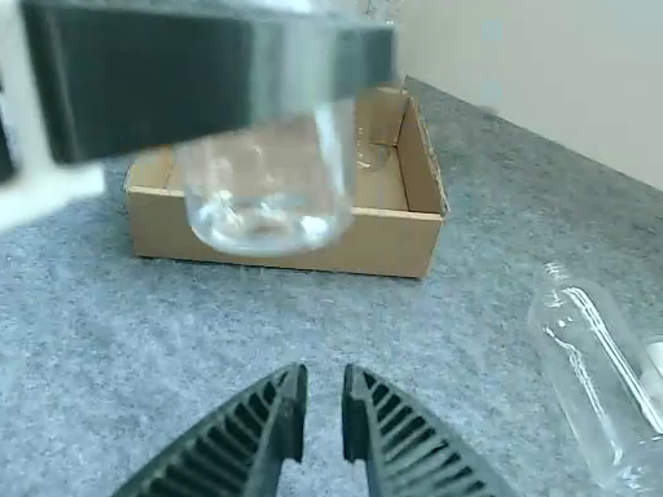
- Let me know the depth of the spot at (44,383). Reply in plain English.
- Maybe 23.2 centimetres.
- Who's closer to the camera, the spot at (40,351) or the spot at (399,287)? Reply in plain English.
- The spot at (40,351) is in front.
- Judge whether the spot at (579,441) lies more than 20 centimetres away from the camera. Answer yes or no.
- Yes
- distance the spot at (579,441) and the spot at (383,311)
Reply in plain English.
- About 10.5 centimetres.
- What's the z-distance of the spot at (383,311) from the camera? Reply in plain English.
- Estimated at 28.9 centimetres.
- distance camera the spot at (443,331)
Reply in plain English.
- Somewhere near 28.3 centimetres.
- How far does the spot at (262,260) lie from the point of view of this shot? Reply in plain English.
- The camera is 29.7 centimetres from the spot at (262,260).
